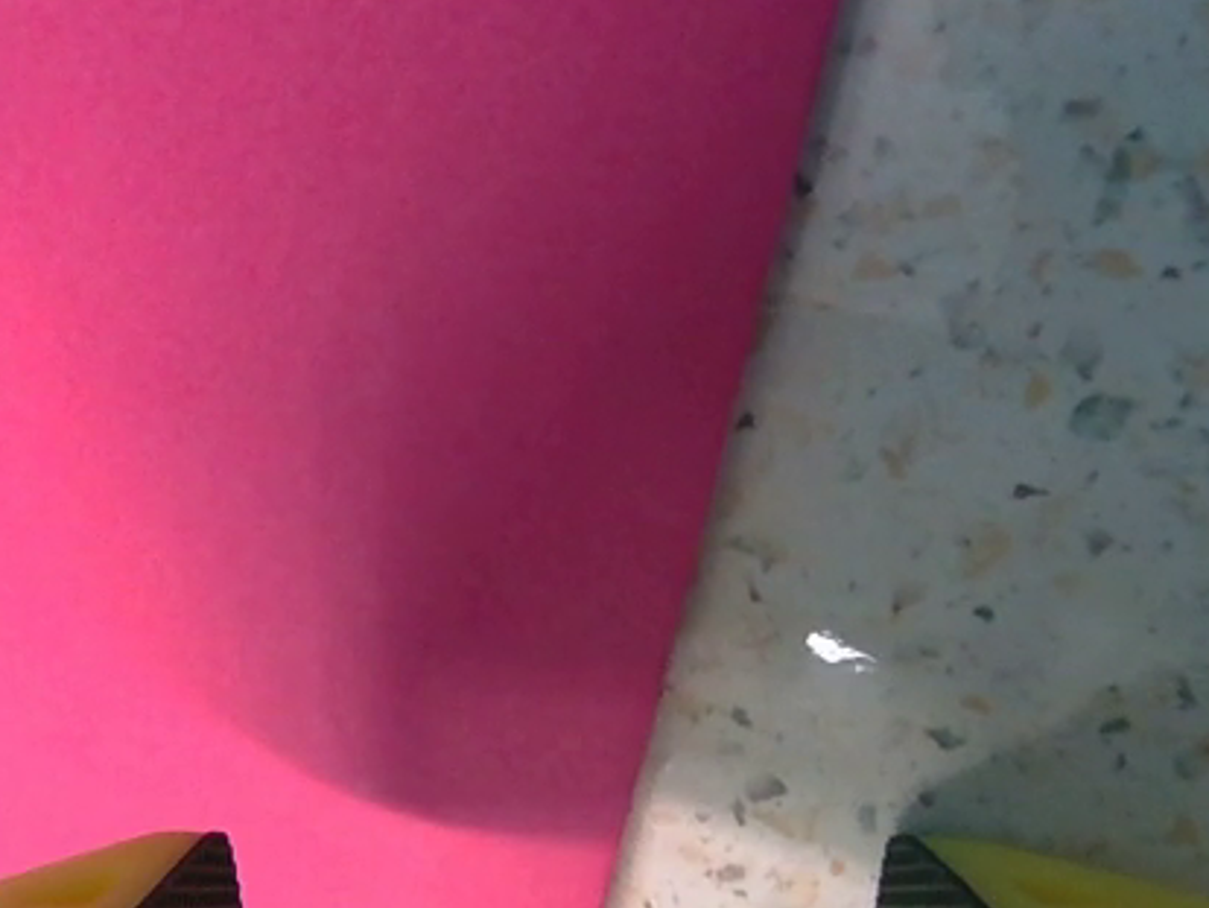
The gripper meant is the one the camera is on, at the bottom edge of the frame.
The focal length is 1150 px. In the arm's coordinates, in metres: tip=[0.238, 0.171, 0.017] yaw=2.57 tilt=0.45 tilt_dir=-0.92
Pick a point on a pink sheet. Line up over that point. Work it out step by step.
Pink sheet: pixel (322, 115)
Going straight down, the gripper lands at: (611, 814)
Gap right in the image ≈ -0.025 m
Gap up in the image ≈ 0.060 m
Image right, in the arm's axes = (cos(yaw), sin(yaw)) = (cos(2.57), sin(2.57)) = (-0.841, 0.541)
Image up, in the arm's axes = (-sin(yaw), cos(yaw)) = (-0.541, -0.841)
Move = gap right × image right + gap up × image up = -0.025 × (-0.841, 0.541) + 0.060 × (-0.541, -0.841) = (-0.011, -0.064) m
New position = tip + move = (0.238, 0.171) + (-0.011, -0.064) = (0.227, 0.107) m
Distance to move = √((-0.011)² + (-0.064)²) = 0.065 m
Lined up before moving (within 0.02 m)? 0.065 ≥ 0.02, so no
